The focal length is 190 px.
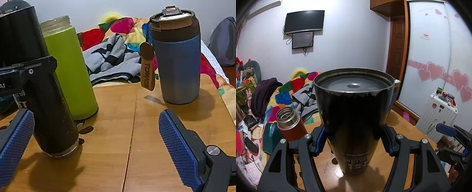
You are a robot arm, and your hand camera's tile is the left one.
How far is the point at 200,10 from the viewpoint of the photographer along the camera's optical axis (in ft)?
5.387

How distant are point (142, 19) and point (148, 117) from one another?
857 mm

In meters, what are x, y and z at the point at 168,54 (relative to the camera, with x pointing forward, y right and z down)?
(0.269, 0.077, -0.059)

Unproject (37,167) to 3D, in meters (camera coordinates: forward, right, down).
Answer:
(0.249, -0.114, 0.110)

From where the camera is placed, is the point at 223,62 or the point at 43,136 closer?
the point at 43,136

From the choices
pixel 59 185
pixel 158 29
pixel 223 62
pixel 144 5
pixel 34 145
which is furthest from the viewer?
pixel 144 5

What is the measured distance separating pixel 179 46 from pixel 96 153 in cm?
19.3

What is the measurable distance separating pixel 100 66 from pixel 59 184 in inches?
23.89

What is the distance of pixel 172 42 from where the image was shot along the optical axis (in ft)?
0.834

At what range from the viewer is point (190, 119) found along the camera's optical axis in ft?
0.938

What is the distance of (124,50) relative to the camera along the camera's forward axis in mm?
833

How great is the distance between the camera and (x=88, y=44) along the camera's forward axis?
920 millimetres

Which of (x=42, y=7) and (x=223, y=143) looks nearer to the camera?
(x=223, y=143)

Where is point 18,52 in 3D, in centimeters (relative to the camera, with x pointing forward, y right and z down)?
(17.0, -10.3, -4.3)

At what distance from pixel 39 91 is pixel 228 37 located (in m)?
1.814

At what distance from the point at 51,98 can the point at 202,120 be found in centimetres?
22.4

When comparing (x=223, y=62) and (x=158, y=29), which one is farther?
(x=223, y=62)

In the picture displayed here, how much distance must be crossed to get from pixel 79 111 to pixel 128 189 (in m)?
0.171

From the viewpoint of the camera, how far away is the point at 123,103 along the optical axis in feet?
1.179

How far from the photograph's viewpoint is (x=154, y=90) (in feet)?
1.234

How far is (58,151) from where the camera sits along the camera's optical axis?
9.56 inches

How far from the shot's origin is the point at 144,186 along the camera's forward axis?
203 millimetres

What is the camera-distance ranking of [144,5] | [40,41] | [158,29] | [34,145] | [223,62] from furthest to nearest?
[144,5]
[223,62]
[34,145]
[158,29]
[40,41]
